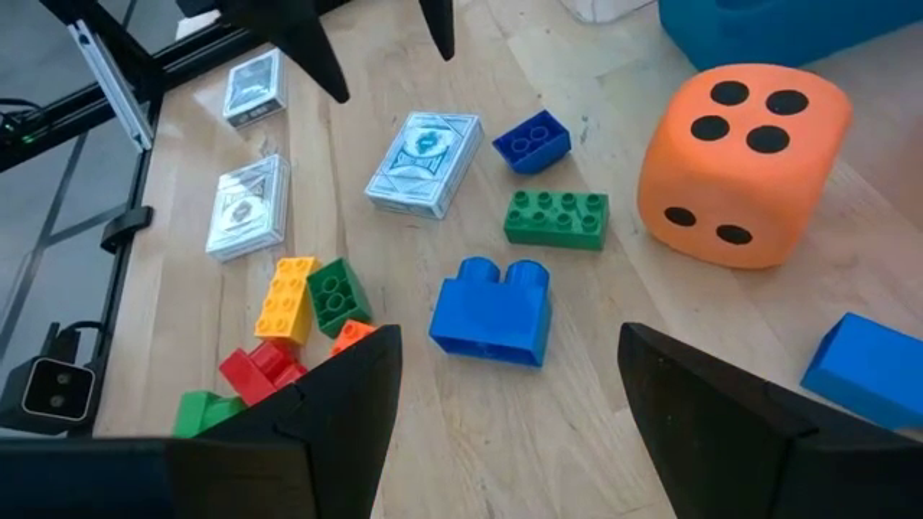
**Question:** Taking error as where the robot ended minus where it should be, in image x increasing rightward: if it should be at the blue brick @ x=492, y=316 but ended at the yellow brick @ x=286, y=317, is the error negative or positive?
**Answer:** Negative.

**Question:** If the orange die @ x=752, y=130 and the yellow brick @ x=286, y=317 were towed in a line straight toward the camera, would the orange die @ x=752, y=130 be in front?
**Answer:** Yes.

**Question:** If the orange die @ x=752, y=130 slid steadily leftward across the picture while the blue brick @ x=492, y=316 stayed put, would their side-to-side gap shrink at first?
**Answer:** Yes.

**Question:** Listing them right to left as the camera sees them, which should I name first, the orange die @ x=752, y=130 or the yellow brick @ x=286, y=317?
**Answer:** The orange die.

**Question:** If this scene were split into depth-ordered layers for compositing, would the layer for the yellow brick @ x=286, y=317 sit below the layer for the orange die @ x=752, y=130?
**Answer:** Yes.

